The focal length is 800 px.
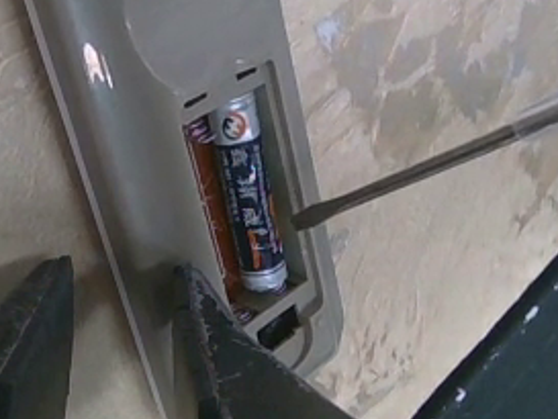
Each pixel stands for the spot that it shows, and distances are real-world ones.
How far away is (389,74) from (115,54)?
98mm

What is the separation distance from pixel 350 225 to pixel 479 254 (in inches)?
2.55

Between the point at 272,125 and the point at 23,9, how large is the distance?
5.3 centimetres

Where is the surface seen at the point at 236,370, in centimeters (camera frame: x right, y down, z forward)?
(-0.5, 1.9, 9.7)

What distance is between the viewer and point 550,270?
0.971 ft

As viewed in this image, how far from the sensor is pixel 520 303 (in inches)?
11.24

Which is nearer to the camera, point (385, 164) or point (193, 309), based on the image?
point (193, 309)

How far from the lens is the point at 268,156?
0.530 ft

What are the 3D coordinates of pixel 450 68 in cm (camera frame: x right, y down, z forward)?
(4.7, -4.0, 22.9)

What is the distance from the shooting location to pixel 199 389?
9.3cm

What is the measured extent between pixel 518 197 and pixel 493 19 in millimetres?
61

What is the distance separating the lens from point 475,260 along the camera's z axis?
0.846 ft

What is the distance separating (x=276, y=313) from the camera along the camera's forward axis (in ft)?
0.550

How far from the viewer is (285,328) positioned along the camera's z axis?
0.566 feet

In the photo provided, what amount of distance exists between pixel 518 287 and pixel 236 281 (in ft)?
0.476

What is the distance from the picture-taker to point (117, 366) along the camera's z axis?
16.6cm

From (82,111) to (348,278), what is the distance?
103mm

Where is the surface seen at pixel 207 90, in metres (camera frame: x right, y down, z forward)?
(-0.013, -0.022, 0.144)

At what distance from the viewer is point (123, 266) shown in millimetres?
148
